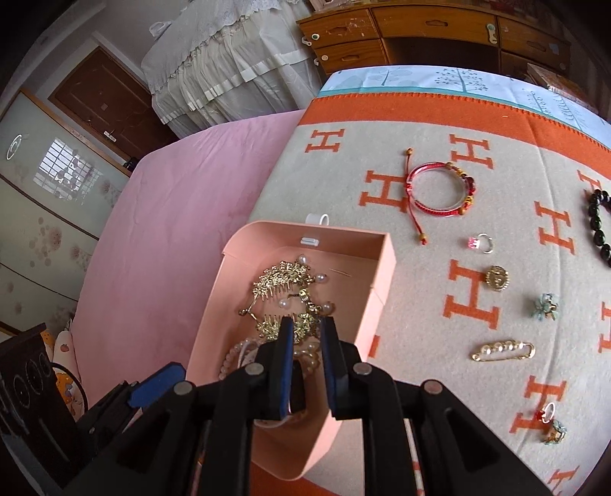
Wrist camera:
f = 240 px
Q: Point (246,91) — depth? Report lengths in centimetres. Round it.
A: Point (246,91) sits about 102 centimetres away.
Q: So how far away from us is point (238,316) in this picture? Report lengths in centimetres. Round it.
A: The depth is 21 centimetres.
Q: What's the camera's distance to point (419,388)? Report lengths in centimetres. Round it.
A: Close to 7 centimetres.
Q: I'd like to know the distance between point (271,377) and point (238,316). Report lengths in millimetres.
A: ~144 millimetres
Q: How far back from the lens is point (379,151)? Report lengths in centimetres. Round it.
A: It's 22 centimetres away.
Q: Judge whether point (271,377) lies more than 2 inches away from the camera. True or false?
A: true
